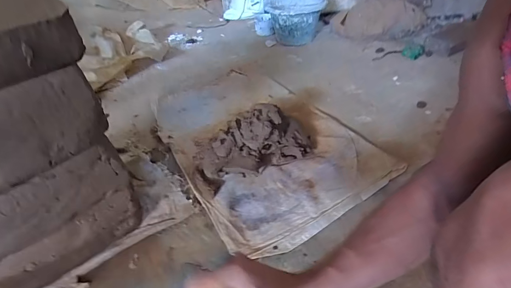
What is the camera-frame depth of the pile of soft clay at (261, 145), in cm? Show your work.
Opposite edges: (198, 161), (301, 124)
True span across the view ≈ 26.9 cm
Apparent span = √((301 - 198)² + (161 - 124)²) = 109 px
Focal length ≈ 310 px
Depth = focal length · true span / apparent span = 310 · 26.9 / 109 = 76.5 cm
